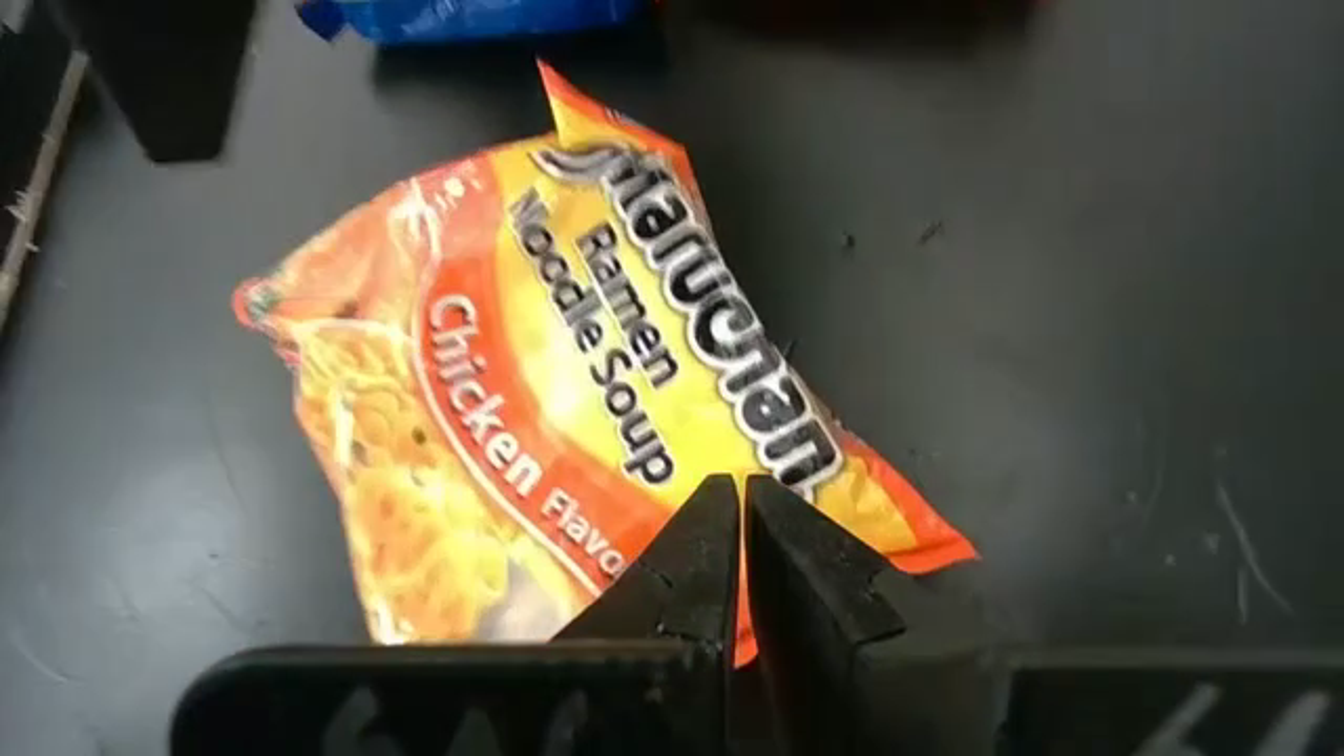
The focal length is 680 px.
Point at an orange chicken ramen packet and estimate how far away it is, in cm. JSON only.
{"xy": [568, 360], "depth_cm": 13.0}
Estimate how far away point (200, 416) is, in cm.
19.7
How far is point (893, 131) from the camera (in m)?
0.168
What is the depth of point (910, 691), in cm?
4.8
